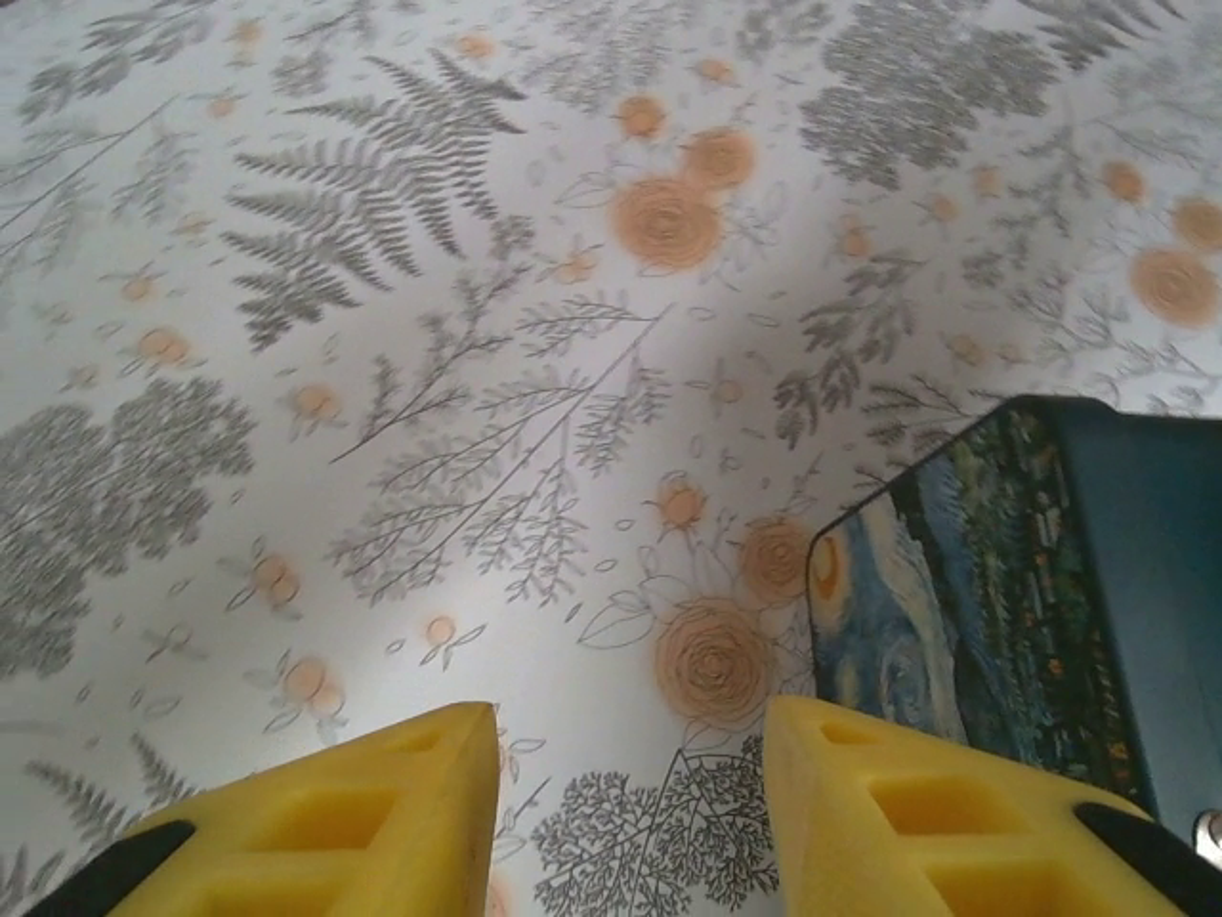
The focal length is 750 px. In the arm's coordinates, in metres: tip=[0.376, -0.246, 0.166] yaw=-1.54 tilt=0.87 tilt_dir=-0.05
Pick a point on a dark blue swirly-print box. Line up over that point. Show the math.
Dark blue swirly-print box: at (1016, 602)
Spot straight below the gripper: (588, 762)
Gap right in the picture: about 0.079 m
Gap up in the picture: about 0.026 m
Picture right, in the arm's axes = (cos(yaw), sin(yaw)) = (cos(-1.54), sin(-1.54)) = (0.031, -1.000)
Picture up, in the arm's axes = (-sin(yaw), cos(yaw)) = (1.000, 0.031)
Move = gap right * picture right + gap up * picture up = 0.079 * (0.031, -1.000) + 0.026 * (1.000, 0.031) = (0.028, -0.078) m
New position = tip + move = (0.376, -0.246) + (0.028, -0.078) = (0.404, -0.324) m
Distance to move = sqrt(0.028^2 + (-0.078)^2) = 0.083 m
Lined up before the move (within 0.02 m)? 0.083 >= 0.02, so no
